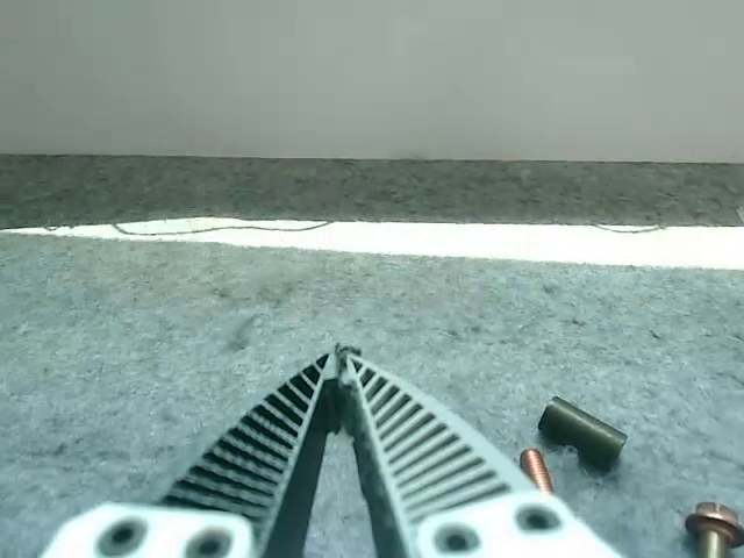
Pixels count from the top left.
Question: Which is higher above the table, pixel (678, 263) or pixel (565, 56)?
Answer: Of pixel (678, 263) and pixel (565, 56), pixel (565, 56) is higher.

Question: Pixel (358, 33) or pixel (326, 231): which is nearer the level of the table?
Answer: Of pixel (358, 33) and pixel (326, 231), pixel (326, 231) is lower.

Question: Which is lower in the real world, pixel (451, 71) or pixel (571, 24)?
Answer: Of pixel (451, 71) and pixel (571, 24), pixel (451, 71) is lower.

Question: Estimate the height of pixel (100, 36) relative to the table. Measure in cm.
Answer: Relative to the table, the height of pixel (100, 36) is 9.8 centimetres.

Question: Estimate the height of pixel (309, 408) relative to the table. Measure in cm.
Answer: Pixel (309, 408) is 11.9 centimetres above the table.

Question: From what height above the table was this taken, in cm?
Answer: The camera is 21.1 centimetres above the table.

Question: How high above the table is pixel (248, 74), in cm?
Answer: Measured up from the table, pixel (248, 74) is at 7.1 centimetres.

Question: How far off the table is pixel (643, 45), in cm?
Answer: Relative to the table, the height of pixel (643, 45) is 9.6 centimetres.

